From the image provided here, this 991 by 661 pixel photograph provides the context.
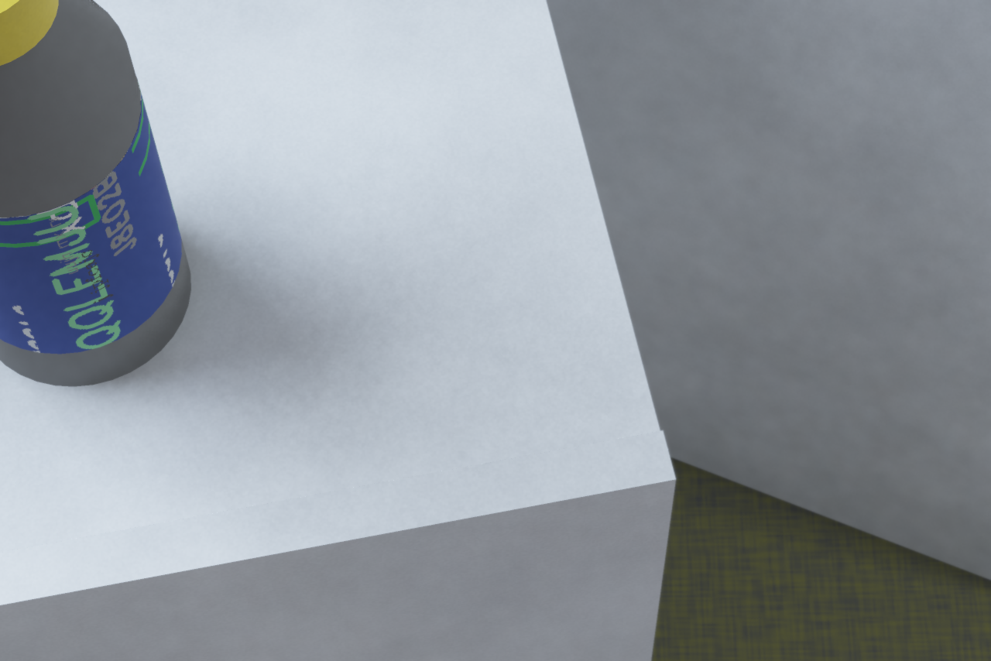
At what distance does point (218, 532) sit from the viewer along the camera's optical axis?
0.43 metres

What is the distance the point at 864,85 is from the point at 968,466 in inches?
10.73

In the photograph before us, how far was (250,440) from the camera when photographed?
44.7 cm

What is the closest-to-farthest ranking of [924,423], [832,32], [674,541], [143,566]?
[143,566]
[832,32]
[924,423]
[674,541]

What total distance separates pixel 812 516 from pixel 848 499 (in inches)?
1.38

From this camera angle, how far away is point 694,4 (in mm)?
788

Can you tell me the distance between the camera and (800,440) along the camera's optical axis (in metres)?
1.04

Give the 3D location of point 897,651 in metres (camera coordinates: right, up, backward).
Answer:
(0.207, -0.166, -1.061)

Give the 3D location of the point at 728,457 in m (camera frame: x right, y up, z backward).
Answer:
(0.123, -0.067, -1.086)

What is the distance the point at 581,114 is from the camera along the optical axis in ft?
2.89

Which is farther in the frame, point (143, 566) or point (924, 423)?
point (924, 423)

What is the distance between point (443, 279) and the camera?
466 mm

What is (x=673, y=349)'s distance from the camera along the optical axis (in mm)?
1016

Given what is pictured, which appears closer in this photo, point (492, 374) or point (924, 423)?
point (492, 374)

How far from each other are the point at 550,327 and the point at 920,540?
0.66 meters

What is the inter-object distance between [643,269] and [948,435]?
0.17m

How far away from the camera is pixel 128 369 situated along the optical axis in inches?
17.88

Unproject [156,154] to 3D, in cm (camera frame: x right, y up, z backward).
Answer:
(-7.0, 3.6, -42.5)

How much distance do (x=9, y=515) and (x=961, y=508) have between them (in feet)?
2.23

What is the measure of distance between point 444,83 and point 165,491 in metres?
0.12

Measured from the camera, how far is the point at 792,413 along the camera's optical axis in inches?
40.11

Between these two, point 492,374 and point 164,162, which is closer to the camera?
point 492,374

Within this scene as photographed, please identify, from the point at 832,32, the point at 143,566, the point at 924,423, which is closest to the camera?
the point at 143,566
